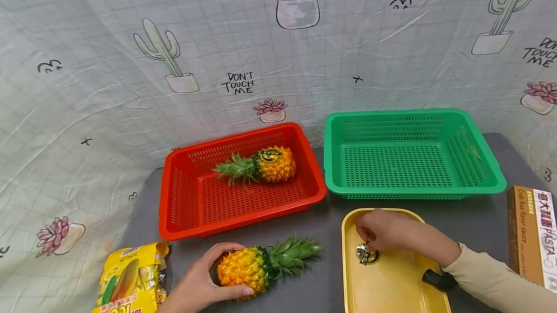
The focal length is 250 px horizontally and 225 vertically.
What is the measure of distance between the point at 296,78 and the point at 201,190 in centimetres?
40.1

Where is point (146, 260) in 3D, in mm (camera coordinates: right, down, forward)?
(-266, 233, 535)

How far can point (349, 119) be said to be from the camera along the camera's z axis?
2.204 feet

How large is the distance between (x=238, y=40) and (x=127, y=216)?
552 mm

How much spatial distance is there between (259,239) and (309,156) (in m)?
0.231

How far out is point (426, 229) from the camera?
388mm

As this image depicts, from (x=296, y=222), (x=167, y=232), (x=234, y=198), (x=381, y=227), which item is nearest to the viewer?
(x=381, y=227)

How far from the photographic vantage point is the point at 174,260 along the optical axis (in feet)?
1.944

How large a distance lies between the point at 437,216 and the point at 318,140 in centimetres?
36.2

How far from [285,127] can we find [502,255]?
0.552m

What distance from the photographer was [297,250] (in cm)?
49.0

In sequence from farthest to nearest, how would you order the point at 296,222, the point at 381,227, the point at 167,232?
the point at 296,222, the point at 167,232, the point at 381,227

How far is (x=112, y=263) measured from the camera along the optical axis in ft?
1.856

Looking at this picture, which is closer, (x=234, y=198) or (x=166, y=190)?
(x=166, y=190)

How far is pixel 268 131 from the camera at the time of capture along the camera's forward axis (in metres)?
0.664

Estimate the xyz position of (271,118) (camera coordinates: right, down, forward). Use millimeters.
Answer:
(-18, -108, 664)

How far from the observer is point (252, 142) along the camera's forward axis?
0.681 metres

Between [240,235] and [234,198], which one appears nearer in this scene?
[240,235]

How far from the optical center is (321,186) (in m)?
0.528

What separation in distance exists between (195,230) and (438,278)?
450 mm

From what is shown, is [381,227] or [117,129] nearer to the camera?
[381,227]

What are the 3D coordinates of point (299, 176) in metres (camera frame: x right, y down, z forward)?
(0.055, 0.057, 0.656)

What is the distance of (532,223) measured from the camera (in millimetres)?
460
